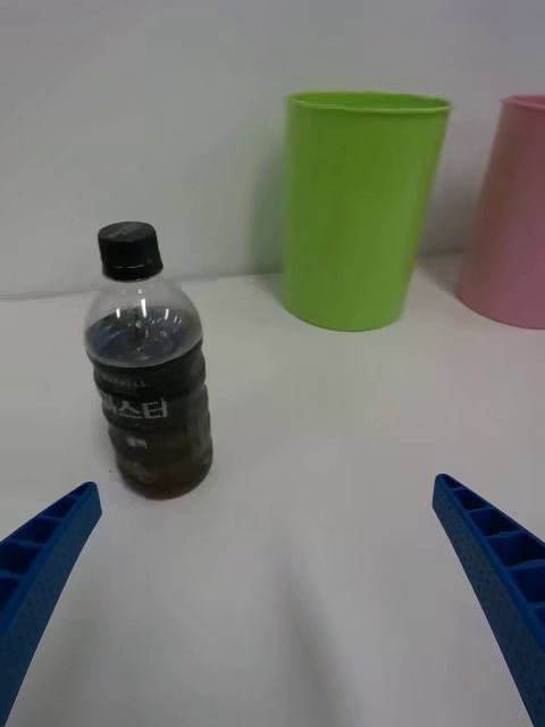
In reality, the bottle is six centimetres wide.
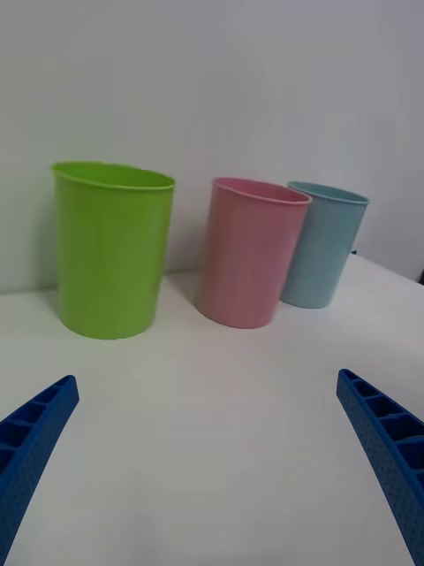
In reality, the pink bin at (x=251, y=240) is fourteen centimetres wide.
